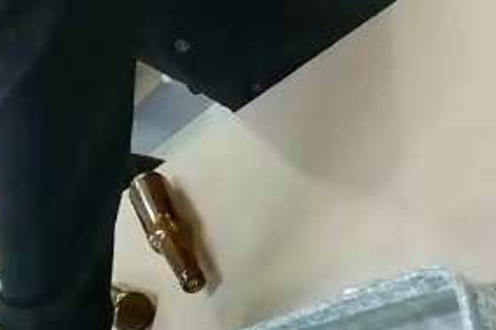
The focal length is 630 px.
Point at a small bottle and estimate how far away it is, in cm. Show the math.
Location: (166, 231)
Edges: (149, 242), (186, 224)
Apparent size = √((186 - 149)² + (242 - 224)²) = 41 px
True size ≈ 4.8 cm
Distance from the camera = focal length · true size / apparent size = 630 · 4.8 / 41 = 73.8 cm
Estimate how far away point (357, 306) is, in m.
0.411
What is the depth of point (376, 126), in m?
0.535
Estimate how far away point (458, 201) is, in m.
0.445
